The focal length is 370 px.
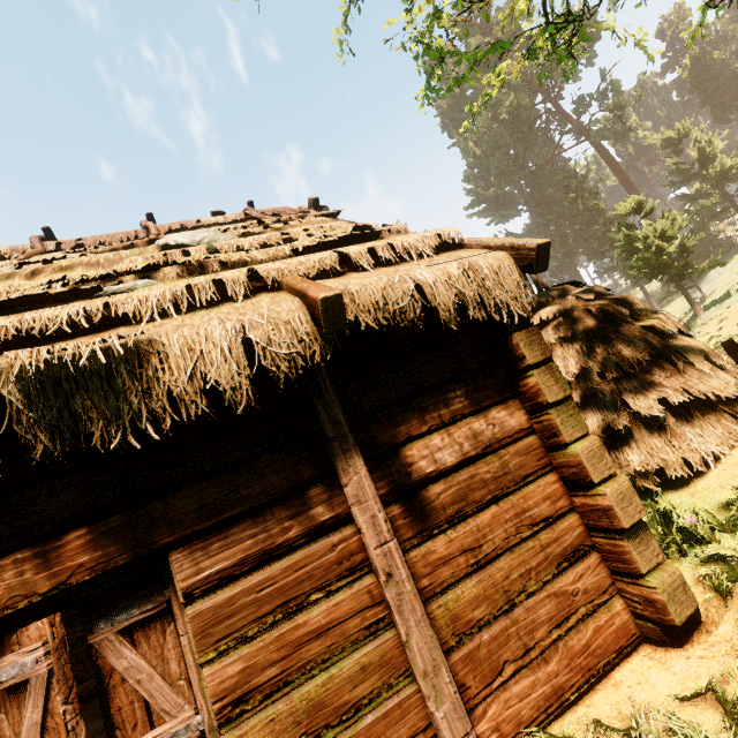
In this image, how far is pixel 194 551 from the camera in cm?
246

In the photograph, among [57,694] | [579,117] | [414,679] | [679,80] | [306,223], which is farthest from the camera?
[679,80]

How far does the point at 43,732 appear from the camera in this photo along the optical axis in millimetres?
2004

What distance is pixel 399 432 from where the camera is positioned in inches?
122

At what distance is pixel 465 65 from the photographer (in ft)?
205

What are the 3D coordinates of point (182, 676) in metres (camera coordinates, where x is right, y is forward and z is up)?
(-1.19, 2.36, -1.96)

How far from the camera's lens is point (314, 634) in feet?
8.14

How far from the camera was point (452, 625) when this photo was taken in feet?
8.93

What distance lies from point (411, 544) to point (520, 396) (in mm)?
1693

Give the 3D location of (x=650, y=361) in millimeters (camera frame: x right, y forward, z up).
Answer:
(3617, 4734, 96)

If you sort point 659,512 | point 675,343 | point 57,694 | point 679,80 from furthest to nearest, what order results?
point 679,80 > point 675,343 > point 659,512 > point 57,694

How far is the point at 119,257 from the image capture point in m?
4.88

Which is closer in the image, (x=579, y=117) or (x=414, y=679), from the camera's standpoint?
(x=414, y=679)

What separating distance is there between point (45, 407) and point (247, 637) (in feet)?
6.22

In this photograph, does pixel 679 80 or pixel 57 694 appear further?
pixel 679 80

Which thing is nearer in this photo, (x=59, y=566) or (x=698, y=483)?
(x=59, y=566)

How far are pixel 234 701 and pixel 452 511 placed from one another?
189 centimetres

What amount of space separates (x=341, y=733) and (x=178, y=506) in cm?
180

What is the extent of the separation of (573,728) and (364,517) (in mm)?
2054

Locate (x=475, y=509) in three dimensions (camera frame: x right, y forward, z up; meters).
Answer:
(0.88, 3.06, -1.16)

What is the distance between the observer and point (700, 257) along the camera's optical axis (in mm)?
49094

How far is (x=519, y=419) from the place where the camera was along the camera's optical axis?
3453 mm

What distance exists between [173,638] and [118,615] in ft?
1.24
